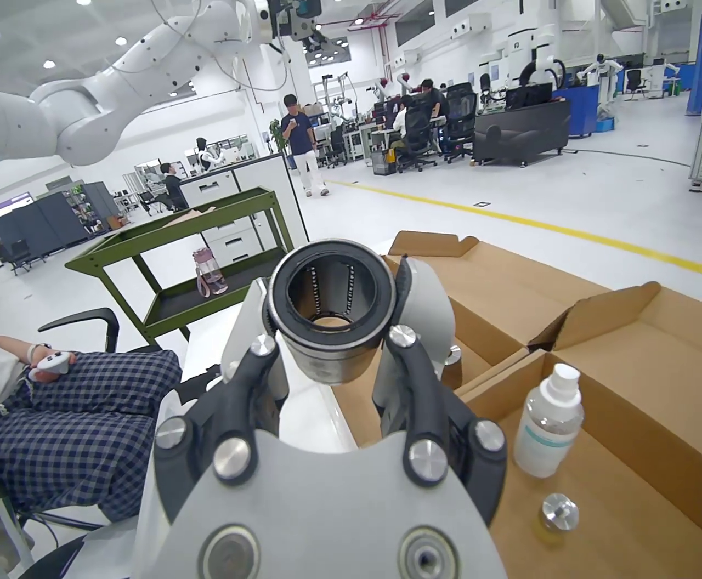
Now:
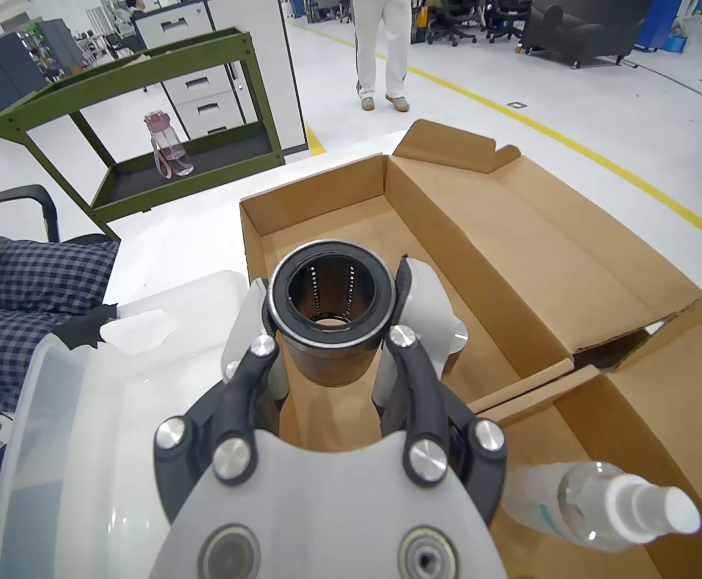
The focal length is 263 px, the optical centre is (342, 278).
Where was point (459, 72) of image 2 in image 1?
[429, 188]
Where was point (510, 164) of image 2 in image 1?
[473, 248]
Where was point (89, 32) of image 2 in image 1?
[124, 191]
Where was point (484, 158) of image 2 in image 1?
[453, 248]
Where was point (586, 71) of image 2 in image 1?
[533, 166]
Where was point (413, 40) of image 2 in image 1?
[387, 173]
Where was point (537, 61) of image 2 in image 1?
[491, 168]
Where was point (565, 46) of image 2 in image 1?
[509, 153]
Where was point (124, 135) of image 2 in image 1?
[156, 270]
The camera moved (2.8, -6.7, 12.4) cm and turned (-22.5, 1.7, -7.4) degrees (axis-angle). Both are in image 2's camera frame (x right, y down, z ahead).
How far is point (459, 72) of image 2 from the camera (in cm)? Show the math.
Same point in image 1: (429, 188)
Lens distortion: too large to triangulate
Depth ≈ 251.5 cm
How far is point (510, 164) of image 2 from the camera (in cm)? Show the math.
Same point in image 1: (473, 248)
Lens distortion: too large to triangulate
Depth ≈ 42.7 cm
